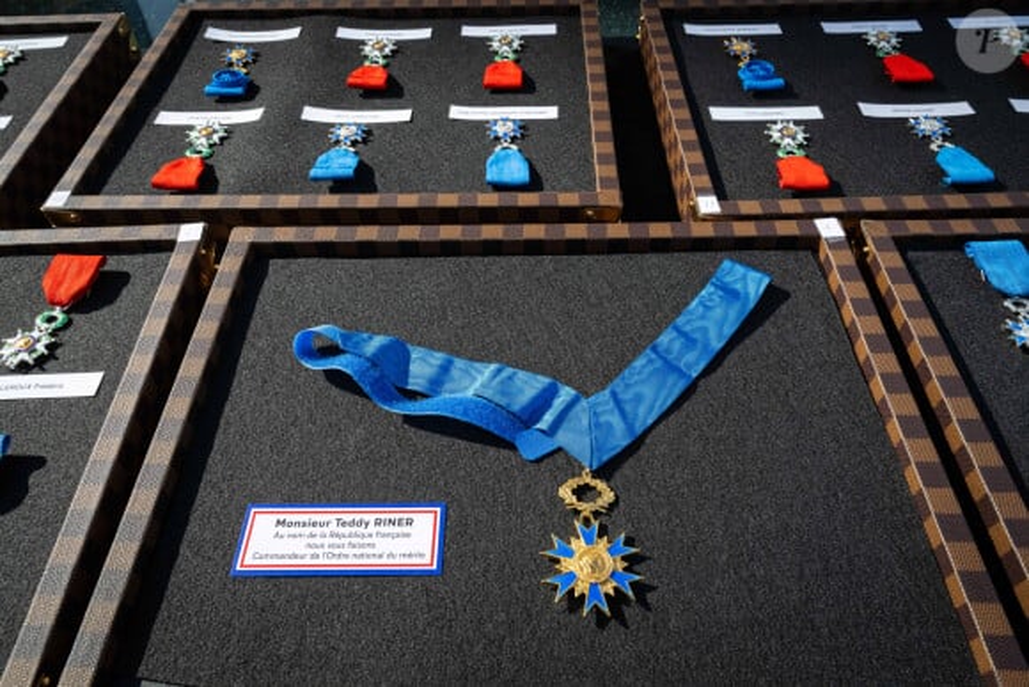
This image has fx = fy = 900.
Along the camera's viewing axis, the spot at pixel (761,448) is 55cm out.
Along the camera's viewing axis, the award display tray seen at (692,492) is 53cm out.
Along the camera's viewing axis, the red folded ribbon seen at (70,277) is 62cm out.
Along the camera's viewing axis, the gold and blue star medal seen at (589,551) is 50cm out.
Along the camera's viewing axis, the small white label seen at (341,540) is 51cm out.
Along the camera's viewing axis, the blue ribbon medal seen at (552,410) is 56cm out.
